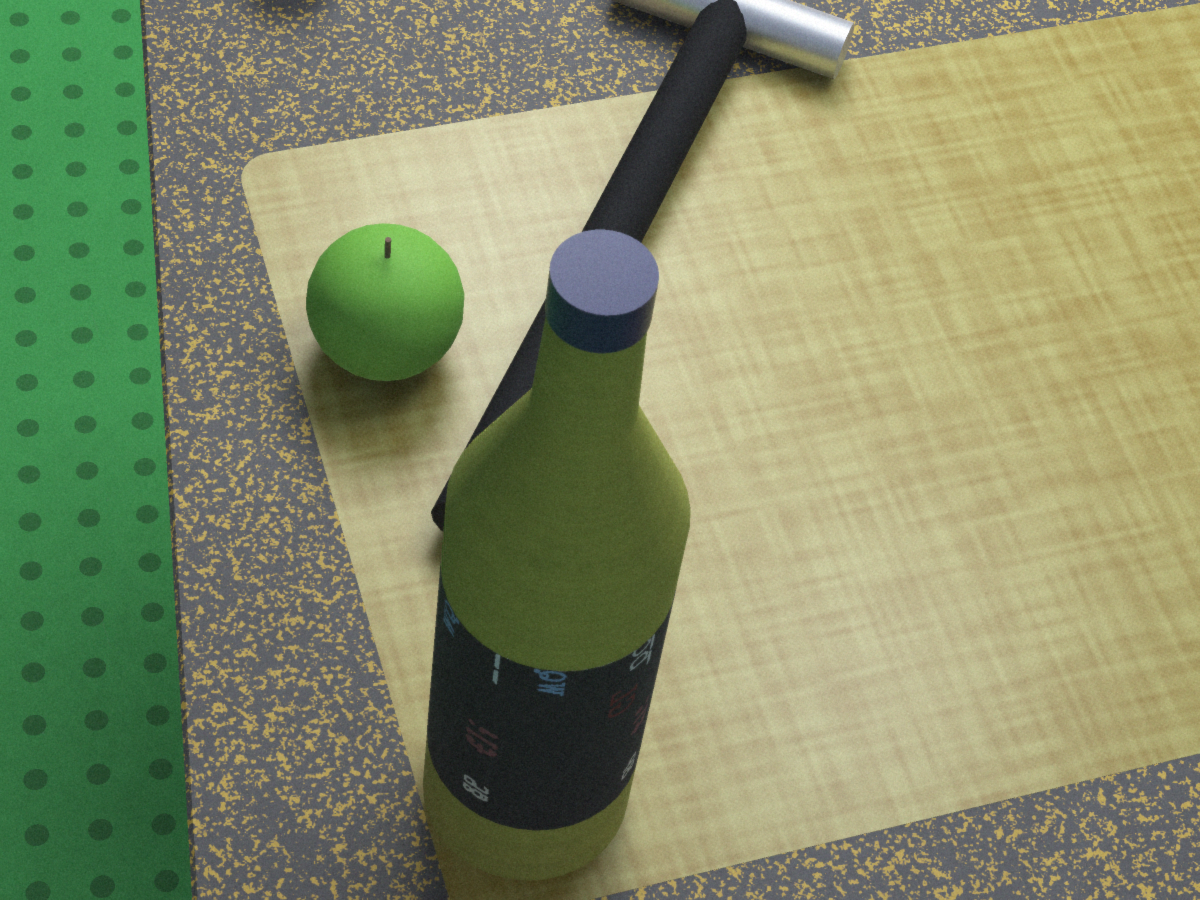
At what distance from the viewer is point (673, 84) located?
44.00 inches

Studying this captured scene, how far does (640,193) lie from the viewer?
3.541 ft

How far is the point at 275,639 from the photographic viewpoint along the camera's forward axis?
967mm

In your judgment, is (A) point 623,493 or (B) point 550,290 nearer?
(B) point 550,290

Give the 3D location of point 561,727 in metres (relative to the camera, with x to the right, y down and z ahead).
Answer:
(-0.012, 0.090, 0.827)

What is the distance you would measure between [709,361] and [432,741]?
0.804 feet

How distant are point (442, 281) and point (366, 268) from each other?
0.101 ft

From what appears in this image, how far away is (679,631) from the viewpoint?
986 mm

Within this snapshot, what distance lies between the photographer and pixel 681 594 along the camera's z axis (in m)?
0.99

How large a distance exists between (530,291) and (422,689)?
19.8 centimetres

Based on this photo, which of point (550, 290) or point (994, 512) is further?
point (994, 512)

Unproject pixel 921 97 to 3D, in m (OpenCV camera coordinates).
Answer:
(0.146, -0.160, 1.161)

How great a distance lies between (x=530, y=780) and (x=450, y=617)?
0.08 meters

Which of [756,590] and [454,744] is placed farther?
[756,590]

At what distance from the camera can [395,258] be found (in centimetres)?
100.3

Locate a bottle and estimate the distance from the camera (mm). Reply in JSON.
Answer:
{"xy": [556, 585], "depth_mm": 763}

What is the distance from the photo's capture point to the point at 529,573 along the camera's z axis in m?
0.76

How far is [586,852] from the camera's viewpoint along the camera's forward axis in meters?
0.92
